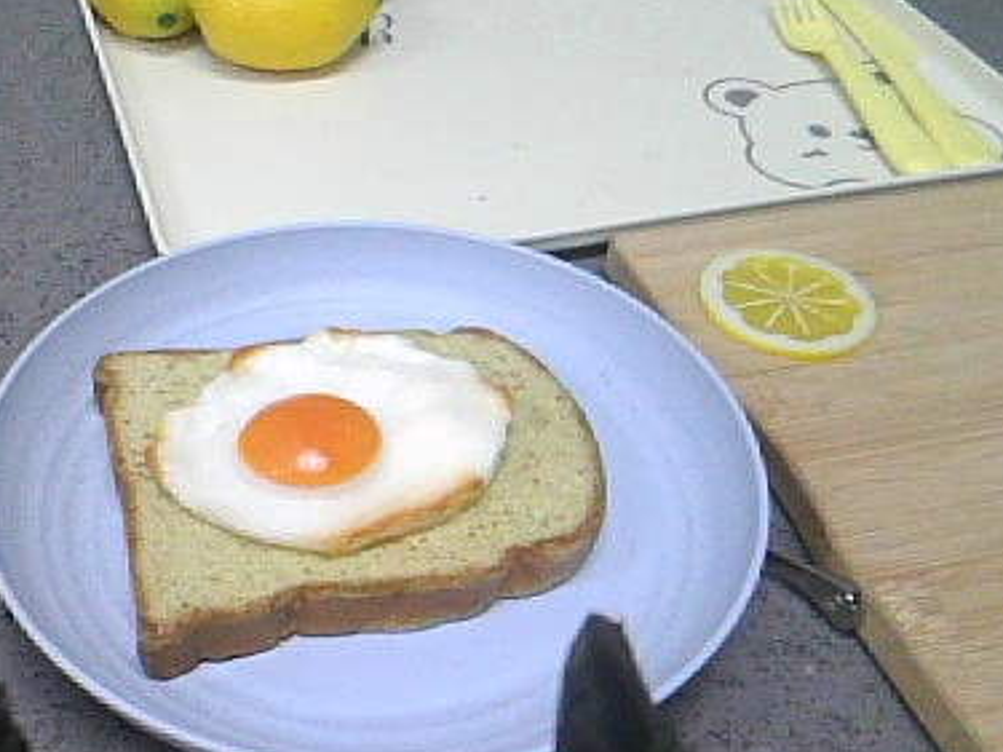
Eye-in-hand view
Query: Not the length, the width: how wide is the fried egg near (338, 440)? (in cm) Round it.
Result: 10
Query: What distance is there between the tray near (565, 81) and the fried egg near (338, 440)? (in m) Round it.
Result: 0.29
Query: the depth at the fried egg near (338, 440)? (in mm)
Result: 372
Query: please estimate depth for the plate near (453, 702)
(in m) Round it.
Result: 0.35
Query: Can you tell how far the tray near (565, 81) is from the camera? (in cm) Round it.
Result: 59
